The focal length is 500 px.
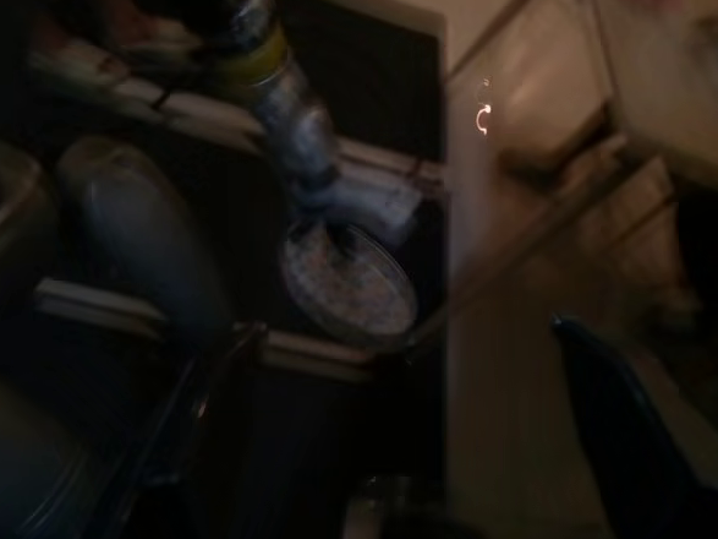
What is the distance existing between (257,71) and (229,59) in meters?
0.021

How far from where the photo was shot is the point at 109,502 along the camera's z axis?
0.066 m

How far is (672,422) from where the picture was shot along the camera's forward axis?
0.074m

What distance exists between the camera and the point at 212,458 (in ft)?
0.261

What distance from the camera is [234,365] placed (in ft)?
0.304

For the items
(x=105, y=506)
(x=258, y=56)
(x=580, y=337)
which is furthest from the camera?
(x=258, y=56)

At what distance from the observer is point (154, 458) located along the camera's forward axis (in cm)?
7.1

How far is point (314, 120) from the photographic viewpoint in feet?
1.297

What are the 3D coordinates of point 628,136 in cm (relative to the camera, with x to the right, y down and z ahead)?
(36.5, -18.0, 65.1)

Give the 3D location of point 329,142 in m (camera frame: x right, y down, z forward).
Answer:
(-0.025, -0.108, 0.416)

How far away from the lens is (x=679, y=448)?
0.070m

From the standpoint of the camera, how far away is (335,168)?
42.8 cm

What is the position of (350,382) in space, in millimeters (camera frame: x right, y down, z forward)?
(-16, 223, 975)

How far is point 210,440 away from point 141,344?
3.081 feet

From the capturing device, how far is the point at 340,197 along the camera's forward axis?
43.8 centimetres

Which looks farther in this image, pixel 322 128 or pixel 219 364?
pixel 322 128

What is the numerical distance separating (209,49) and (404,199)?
0.189 m

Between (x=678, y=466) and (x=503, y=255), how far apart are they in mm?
815

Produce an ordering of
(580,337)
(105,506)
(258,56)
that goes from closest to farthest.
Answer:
(105,506) → (580,337) → (258,56)

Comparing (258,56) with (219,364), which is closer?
(219,364)

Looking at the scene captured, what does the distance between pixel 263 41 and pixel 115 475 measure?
13.24 inches

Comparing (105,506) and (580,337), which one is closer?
(105,506)
